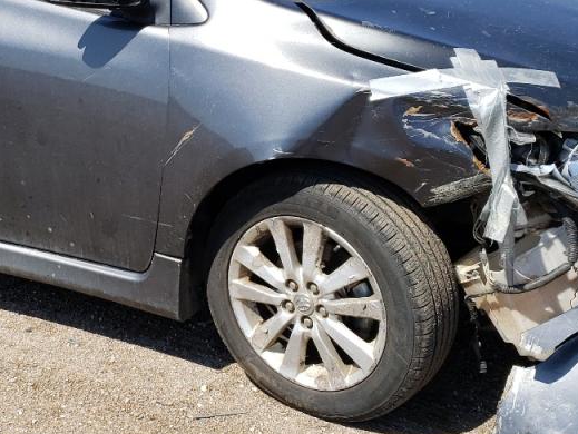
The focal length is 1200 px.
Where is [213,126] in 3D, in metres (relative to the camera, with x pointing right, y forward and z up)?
(-0.22, 3.56, 0.27)

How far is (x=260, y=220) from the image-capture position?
3.62 meters

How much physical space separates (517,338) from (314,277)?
23.4 inches

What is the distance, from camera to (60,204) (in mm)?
3841

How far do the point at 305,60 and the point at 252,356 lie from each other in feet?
3.16

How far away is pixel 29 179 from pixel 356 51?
1.16 metres

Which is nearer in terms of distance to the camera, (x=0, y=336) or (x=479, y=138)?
(x=479, y=138)

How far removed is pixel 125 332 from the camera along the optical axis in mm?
4336

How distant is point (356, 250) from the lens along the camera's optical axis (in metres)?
3.49

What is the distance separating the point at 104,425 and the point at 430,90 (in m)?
1.43

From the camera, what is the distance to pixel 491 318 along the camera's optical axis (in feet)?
11.7

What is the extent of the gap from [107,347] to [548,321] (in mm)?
1583

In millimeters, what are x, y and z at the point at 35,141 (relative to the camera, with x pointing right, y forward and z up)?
(-812, 3786, 241)

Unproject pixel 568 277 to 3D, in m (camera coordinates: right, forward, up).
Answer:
(0.77, 3.46, -0.17)

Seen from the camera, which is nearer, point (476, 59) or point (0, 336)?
point (476, 59)

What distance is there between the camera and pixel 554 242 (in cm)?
343

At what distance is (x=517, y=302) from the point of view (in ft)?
11.5

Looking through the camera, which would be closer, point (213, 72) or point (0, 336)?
point (213, 72)

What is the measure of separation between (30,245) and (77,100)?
0.57m

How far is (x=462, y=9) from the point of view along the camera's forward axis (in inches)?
147

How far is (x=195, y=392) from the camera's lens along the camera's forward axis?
3939mm
